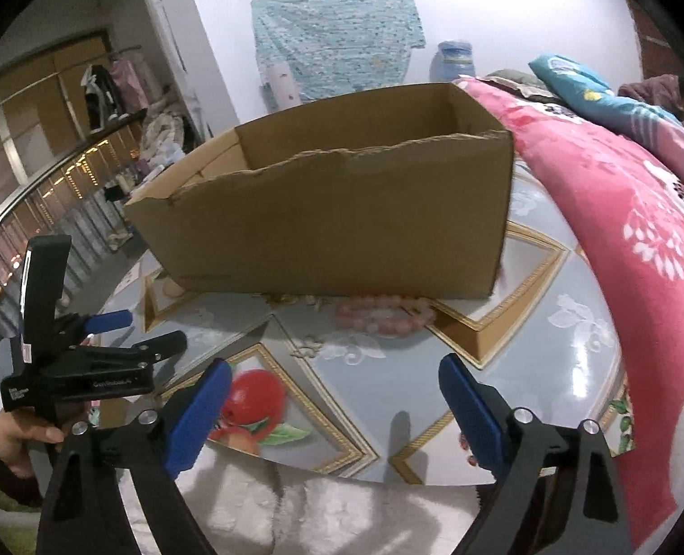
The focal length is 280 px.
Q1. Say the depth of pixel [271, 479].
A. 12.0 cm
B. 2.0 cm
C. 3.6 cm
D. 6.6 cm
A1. A.

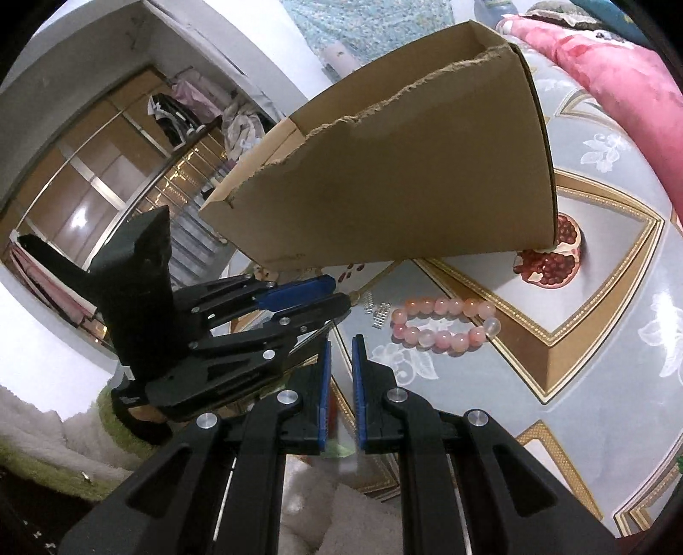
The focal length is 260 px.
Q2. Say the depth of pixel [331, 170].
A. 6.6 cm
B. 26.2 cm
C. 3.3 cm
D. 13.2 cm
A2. D.

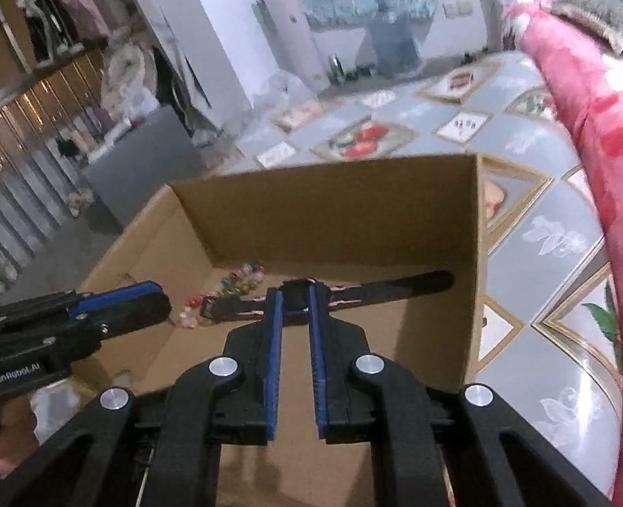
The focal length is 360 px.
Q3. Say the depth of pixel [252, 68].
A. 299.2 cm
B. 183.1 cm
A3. B.

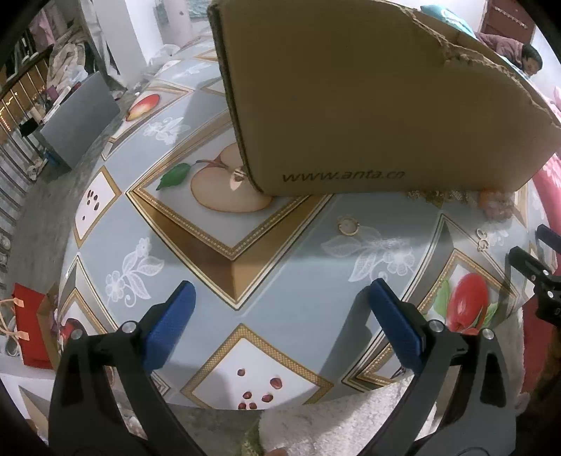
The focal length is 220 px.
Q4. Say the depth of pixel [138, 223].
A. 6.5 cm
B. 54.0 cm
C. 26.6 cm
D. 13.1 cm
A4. D.

